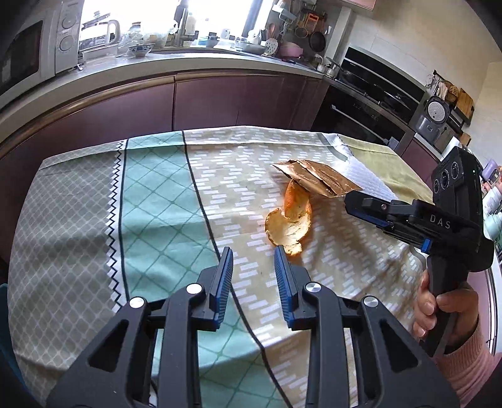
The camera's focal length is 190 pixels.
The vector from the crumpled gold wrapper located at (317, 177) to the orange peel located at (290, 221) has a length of 0.059 m.
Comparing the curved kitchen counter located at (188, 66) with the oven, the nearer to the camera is the curved kitchen counter.
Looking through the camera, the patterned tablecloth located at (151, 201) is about 0.175 m away.
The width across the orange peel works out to 0.040 m.
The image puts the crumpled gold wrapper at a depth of 0.204 m.
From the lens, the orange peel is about 0.192 m away.
